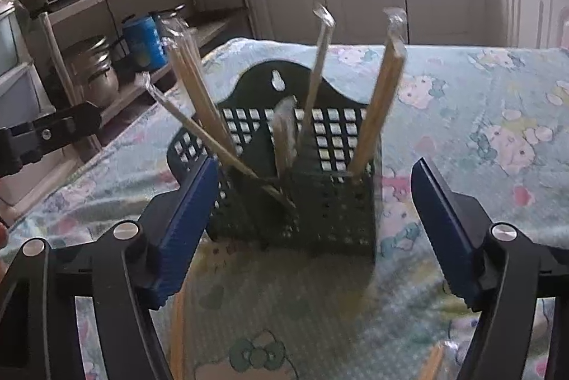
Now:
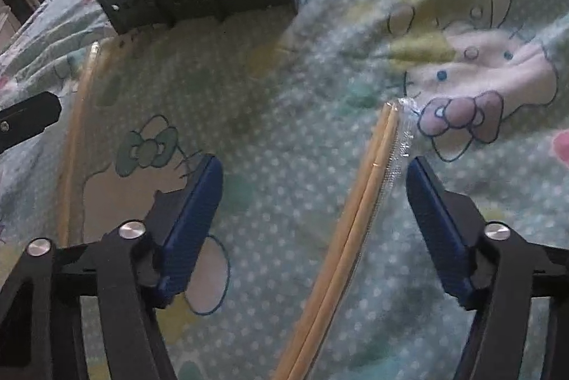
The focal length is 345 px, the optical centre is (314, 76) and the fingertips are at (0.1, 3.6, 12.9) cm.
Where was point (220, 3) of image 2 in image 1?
[313, 245]
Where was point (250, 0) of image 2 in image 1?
[340, 248]
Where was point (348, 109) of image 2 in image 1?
[411, 344]
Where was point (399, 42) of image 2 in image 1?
[449, 299]
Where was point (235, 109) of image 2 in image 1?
[333, 339]
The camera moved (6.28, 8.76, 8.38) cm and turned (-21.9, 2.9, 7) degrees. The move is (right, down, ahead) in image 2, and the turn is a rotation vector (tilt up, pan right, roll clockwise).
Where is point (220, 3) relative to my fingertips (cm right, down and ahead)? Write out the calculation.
In image 1: (313, 245)
Lens distortion: too large to triangulate
Depth by eye: about 23.8 cm
Right of the camera: about -6.8 cm
Down from the camera: about -5.3 cm
Offset = (right, down, depth) - fingertips = (-6.8, -5.3, 23.8) - (0.1, 3.6, 12.9) = (-6.9, -8.9, 10.9) cm
Between the fingers? no
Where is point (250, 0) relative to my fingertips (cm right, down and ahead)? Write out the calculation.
In image 1: (340, 248)
Lens distortion: too large to triangulate
Depth by eye: about 23.2 cm
Right of the camera: about -4.4 cm
Down from the camera: about -5.3 cm
Offset = (right, down, depth) - fingertips = (-4.4, -5.3, 23.2) - (0.1, 3.6, 12.9) = (-4.5, -8.9, 10.3) cm
Between the fingers? no
